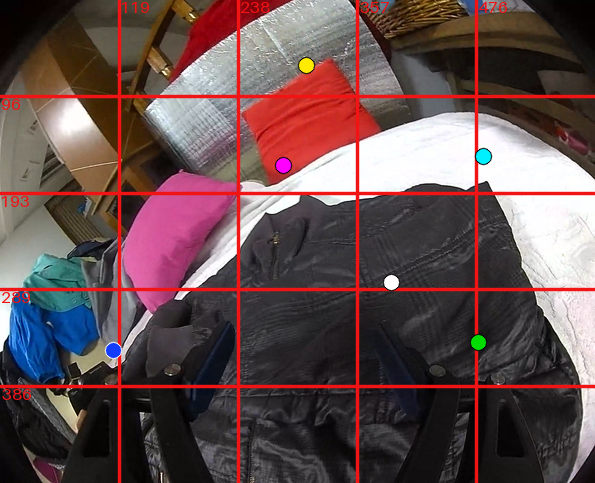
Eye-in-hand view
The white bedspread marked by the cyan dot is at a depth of 0.245 meters.
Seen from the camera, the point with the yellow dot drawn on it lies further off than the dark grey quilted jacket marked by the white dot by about 0.414 meters.
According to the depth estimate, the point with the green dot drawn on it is 0.108 meters from the camera.
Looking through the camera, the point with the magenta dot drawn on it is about 0.655 meters away.
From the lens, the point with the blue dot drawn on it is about 0.537 meters away.
